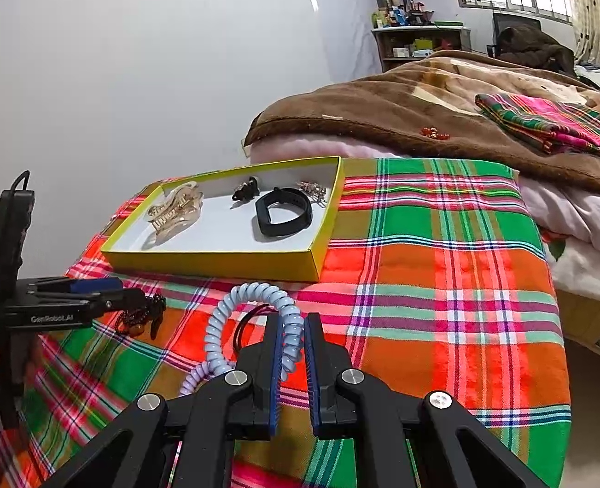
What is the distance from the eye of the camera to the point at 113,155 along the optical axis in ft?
2.692

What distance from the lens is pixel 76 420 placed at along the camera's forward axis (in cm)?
15.2

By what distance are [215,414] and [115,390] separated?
189 mm

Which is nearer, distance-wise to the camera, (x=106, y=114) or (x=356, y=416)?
(x=356, y=416)

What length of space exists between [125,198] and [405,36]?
2241mm

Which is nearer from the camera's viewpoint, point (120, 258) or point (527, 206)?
point (120, 258)

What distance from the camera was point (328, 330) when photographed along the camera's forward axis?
0.181 m

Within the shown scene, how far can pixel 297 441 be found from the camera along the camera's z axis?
0.427 ft

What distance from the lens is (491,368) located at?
0.126m

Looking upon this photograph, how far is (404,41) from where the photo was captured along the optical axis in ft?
5.656

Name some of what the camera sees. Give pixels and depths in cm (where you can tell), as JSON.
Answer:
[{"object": "yellow box", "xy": [219, 260], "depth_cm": 22.8}, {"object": "plaid cloth", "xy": [454, 264], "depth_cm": 19.1}, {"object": "pale blue coil hair tie", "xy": [242, 306]}]

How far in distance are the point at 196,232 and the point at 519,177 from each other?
45.3 cm

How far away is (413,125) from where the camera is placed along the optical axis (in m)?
0.468

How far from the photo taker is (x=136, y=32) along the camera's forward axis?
696 mm

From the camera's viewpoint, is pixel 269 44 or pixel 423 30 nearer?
pixel 269 44

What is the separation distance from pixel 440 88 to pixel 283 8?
42.87 inches

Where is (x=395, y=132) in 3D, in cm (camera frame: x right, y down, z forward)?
(15.9, -18.5, 42.7)

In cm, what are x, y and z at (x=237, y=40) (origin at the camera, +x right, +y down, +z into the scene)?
(-27.1, -92.3, 102.3)
